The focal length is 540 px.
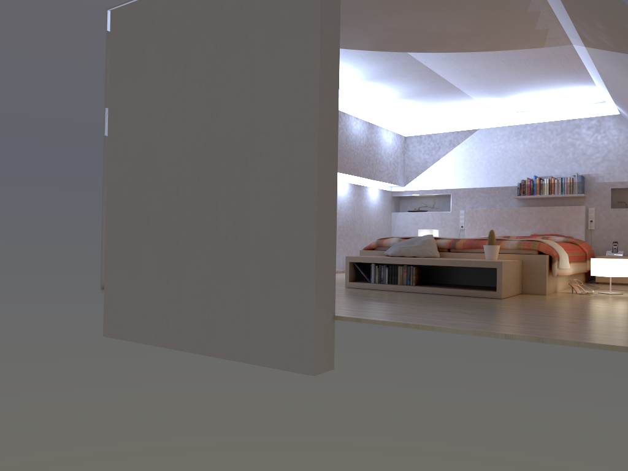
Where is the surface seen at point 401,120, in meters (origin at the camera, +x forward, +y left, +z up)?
(8.58, -1.38, 1.81)

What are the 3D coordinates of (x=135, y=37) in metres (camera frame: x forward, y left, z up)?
(4.09, 1.34, 1.49)

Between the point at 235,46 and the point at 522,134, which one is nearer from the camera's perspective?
the point at 235,46

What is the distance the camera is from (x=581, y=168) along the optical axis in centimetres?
745

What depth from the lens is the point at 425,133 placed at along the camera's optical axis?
28.8 ft

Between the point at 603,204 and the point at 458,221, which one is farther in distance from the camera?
the point at 458,221

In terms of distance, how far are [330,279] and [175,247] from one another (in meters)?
1.21

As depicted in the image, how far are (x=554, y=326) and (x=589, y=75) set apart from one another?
171 inches

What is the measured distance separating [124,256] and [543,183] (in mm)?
5818

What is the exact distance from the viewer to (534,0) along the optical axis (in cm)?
432

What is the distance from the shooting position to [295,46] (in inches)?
127

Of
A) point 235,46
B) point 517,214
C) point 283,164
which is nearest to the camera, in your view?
point 283,164

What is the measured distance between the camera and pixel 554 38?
5097 millimetres

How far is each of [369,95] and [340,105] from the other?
416mm

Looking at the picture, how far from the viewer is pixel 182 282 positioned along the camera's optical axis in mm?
3740

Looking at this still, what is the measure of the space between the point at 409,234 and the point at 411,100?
2384 mm

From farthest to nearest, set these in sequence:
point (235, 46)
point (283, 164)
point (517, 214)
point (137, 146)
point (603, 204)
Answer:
point (517, 214)
point (603, 204)
point (137, 146)
point (235, 46)
point (283, 164)

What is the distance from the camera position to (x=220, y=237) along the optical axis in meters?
3.54

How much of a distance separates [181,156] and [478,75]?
3937mm

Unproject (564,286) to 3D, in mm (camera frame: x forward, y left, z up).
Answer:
(5536, -2550, -521)

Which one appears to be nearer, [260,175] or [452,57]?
[260,175]

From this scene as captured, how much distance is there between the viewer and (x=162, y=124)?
3889 millimetres

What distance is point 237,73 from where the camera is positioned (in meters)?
3.49
